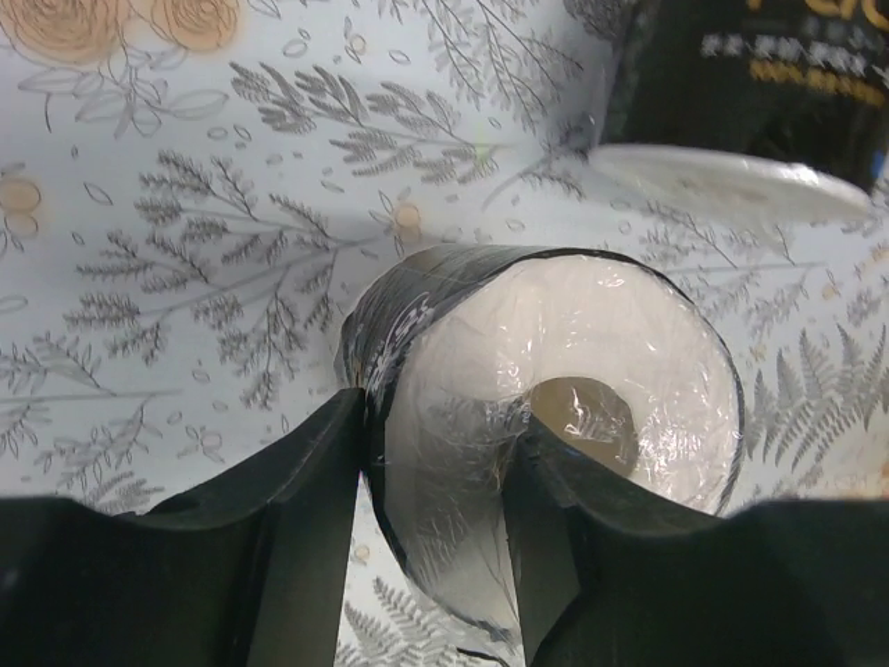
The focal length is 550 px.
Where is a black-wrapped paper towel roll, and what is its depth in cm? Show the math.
Location: (474, 336)
Edge pixels: (375, 510), (688, 300)
Size in pixels = sqrt((688 - 375)^2 + (510 - 300)^2) = 377 px
Actual size: about 9.2 cm
Depth = focal length * actual size / size in pixels = 550 * 9.2 / 377 = 13.4 cm
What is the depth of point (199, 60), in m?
0.190
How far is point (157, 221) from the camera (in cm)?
20.0
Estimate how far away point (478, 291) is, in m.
0.122
